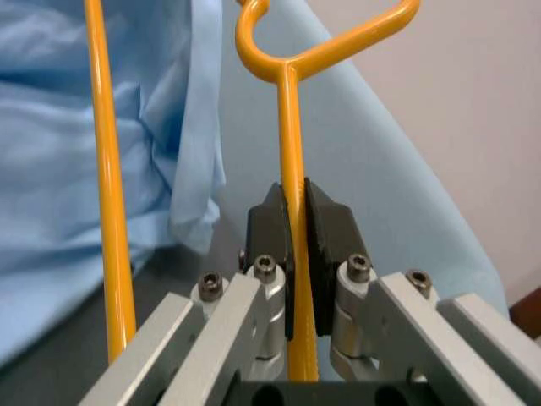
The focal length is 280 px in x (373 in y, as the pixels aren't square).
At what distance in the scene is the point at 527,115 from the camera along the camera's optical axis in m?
0.530

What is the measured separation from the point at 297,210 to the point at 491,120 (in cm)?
62.4

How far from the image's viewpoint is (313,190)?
0.411 ft

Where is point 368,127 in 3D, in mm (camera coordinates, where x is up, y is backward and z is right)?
(108, -509, 187)

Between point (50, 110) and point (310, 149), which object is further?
point (310, 149)

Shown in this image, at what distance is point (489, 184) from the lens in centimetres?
56.2

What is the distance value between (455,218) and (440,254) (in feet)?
0.194

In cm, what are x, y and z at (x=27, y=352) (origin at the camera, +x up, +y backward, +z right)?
(-8.7, -21.3, -18.9)

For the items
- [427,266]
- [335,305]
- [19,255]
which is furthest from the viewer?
[427,266]

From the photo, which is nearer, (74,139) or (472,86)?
(74,139)

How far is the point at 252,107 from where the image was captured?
1.885 feet

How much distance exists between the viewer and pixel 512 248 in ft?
1.833

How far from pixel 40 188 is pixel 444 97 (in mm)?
681

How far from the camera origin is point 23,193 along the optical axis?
9.12 inches

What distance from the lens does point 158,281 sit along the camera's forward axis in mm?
338

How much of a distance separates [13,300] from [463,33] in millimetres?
755

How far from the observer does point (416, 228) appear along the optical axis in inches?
19.29
